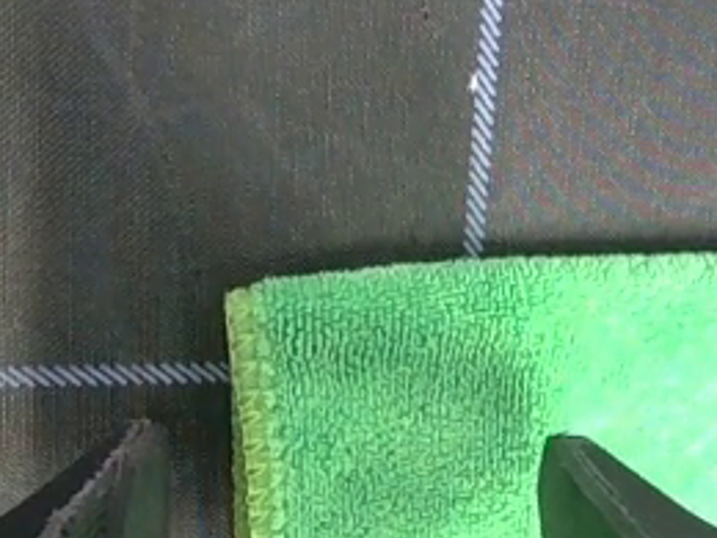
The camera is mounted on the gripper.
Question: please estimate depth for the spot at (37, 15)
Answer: The range from the camera to the spot at (37, 15) is 5.5 inches.

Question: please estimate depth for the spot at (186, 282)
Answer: The range from the camera to the spot at (186, 282) is 5.9 inches.

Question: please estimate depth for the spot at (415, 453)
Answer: The range from the camera to the spot at (415, 453) is 6.2 inches.

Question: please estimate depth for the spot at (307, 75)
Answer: The range from the camera to the spot at (307, 75) is 5.8 inches.

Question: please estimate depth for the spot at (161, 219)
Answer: The range from the camera to the spot at (161, 219) is 5.8 inches.

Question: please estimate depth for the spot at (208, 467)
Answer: The range from the camera to the spot at (208, 467) is 6.1 inches.

